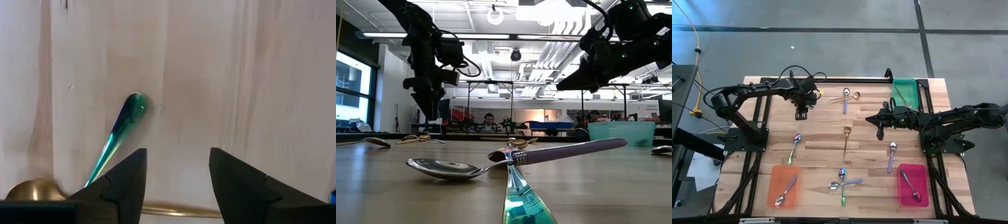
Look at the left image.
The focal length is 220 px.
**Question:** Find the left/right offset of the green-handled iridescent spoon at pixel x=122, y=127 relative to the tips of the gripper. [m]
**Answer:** 0.040 meters left

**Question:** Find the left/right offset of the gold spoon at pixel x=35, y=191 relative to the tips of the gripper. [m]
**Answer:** 0.113 meters left

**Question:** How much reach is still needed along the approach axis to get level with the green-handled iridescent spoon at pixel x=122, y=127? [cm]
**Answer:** about 5.4 centimeters

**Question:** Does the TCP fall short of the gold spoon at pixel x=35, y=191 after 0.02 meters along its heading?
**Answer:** yes

